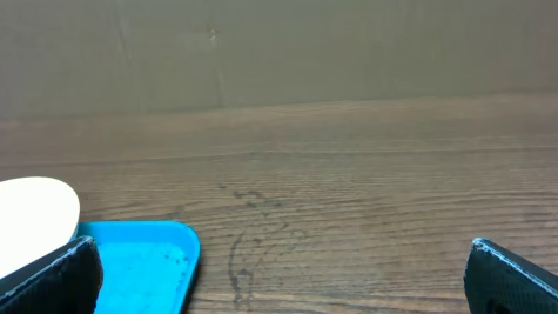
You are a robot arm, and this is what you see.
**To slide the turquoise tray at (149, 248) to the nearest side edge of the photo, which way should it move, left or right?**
Left.

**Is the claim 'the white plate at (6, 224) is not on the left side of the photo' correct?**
No.

